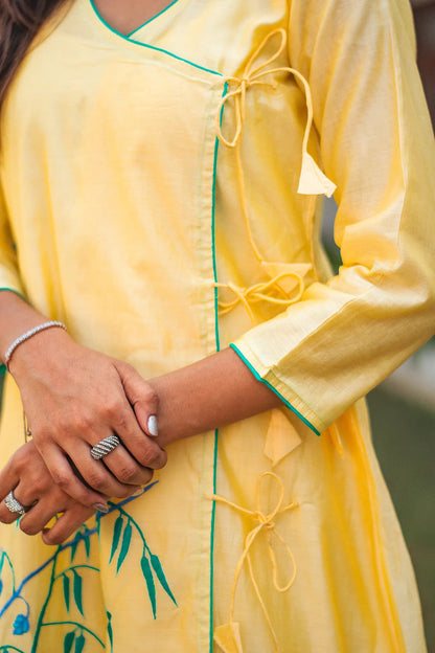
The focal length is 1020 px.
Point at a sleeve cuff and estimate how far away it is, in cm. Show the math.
Pixel: (278, 388)
Edge pixels: (231, 342), (323, 430)
Size in the image = √((323 - 231)² + (430 - 342)²) = 127 px
Real size ≈ 11.5 cm
Distance = focal length · real size / size in the image = 1020 · 11.5 / 127 = 92.4 cm
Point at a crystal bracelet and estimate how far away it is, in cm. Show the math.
Pixel: (27, 337)
Edge pixels: (4, 356), (56, 321)
Size in the image = √((56 - 4)² + (356 - 321)²) = 63 px
Real size ≈ 5.9 cm
Distance = focal length · real size / size in the image = 1020 · 5.9 / 63 = 95.5 cm
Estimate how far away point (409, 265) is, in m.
0.92
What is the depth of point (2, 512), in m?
0.95
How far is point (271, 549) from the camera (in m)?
0.95
